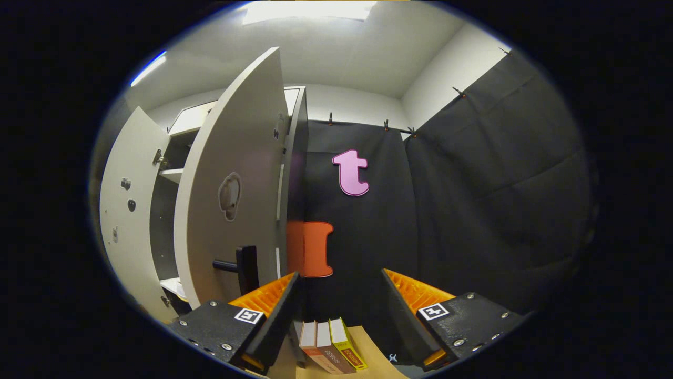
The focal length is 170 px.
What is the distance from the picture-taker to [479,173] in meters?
0.475

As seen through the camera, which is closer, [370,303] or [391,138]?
[370,303]

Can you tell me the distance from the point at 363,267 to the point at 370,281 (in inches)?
3.70

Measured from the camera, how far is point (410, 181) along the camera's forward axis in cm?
86.7

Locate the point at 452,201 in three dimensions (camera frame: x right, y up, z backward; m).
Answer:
(0.512, -0.041, -0.618)

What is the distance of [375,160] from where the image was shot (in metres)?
0.905

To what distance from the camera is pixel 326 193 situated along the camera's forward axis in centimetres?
81.2

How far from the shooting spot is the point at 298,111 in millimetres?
393

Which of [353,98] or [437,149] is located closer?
[437,149]

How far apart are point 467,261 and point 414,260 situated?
296 millimetres

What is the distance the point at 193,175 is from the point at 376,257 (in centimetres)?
79.1

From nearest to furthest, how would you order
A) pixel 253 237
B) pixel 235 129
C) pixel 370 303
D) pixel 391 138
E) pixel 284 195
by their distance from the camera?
pixel 235 129, pixel 253 237, pixel 284 195, pixel 370 303, pixel 391 138

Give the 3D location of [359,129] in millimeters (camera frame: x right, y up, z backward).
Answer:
(138, 452, -968)

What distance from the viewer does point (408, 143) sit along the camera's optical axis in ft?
3.222

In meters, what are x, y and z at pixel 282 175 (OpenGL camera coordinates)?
(-0.117, 0.044, -0.344)

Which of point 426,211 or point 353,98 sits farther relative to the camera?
point 353,98

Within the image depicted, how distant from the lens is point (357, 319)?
0.620m

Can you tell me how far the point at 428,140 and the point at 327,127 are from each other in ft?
1.977

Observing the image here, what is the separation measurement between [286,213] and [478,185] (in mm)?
669

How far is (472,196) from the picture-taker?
0.508 metres

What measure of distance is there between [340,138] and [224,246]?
91.1cm

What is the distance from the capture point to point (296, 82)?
1.538 m

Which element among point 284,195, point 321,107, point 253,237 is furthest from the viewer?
point 321,107
